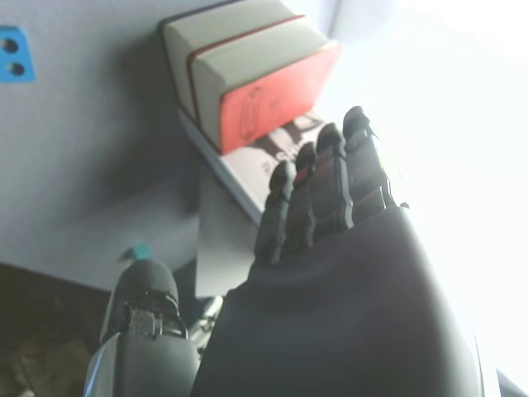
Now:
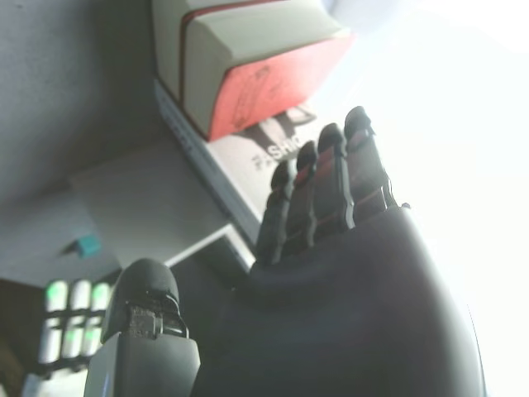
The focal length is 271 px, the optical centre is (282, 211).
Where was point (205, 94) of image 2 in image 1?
[212, 117]
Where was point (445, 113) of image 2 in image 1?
[455, 102]
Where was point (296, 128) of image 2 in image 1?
[303, 134]
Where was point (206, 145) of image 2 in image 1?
[221, 158]
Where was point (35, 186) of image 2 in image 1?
[95, 204]
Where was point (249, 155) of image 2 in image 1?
[259, 163]
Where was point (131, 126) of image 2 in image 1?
[165, 148]
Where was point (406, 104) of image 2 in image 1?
[415, 98]
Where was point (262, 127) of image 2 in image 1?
[271, 137]
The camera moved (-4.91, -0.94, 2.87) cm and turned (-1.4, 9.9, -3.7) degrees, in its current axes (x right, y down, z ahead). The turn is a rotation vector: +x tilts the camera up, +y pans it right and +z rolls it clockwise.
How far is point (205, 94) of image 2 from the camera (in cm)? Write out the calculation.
In image 1: (212, 117)
Lens distortion: small
Without the rotation = (212, 117) rotated by (1.4, -9.9, 3.7) degrees = (165, 97)
Disparity in x = 165 - 205 = -40 px
Pixels from centre = 165 - 282 = -117 px
Depth = (focal length · move right - pixels from centre · move ahead) / disparity = (271 · (-4.91) - (-117) · 2.87) / (-40) = (-1330.61 - (-335.79)) / (-40) = -994.82 / (-40) = 24.9 cm
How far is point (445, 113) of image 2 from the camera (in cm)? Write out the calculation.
In image 1: (455, 102)
Lens distortion: small
Without the rotation = (455, 102) rotated by (1.4, -9.9, 3.7) degrees = (402, 113)
Disparity in x = 402 - 445 = -43 px
Pixels from centre = 402 - 282 = 120 px
Depth = (focal length · move right - pixels from centre · move ahead) / disparity = (271 · (-4.91) - 120 · 2.87) / (-43) = (-1330.61 - 344.4) / (-43) = -1675.01 / (-43) = 39.0 cm
